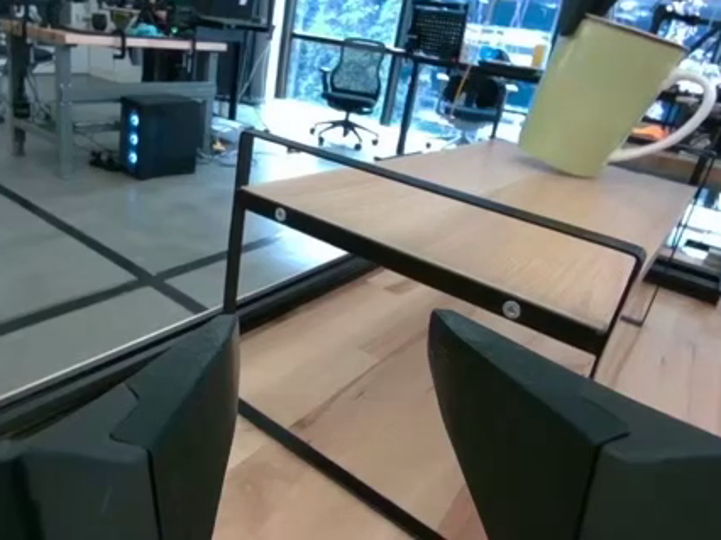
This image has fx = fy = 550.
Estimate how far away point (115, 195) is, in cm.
332.2
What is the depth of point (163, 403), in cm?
6.8
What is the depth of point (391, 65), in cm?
485.9
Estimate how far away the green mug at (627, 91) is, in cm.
40.2
